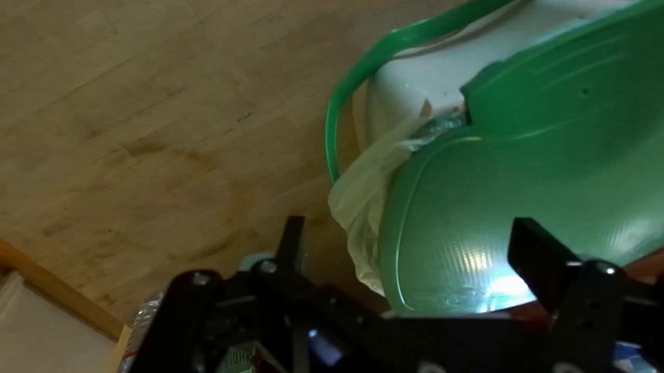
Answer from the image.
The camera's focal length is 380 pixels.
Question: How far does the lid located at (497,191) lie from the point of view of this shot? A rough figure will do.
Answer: ~207mm

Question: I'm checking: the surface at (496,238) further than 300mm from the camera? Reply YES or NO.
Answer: NO

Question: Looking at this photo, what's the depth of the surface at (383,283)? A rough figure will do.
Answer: ~246mm

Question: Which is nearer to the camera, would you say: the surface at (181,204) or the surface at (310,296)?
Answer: The surface at (310,296)

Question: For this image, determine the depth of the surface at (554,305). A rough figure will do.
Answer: ~127mm

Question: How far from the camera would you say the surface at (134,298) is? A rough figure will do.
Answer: ~535mm

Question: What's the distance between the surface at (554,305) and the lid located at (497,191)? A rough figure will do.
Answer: ~90mm

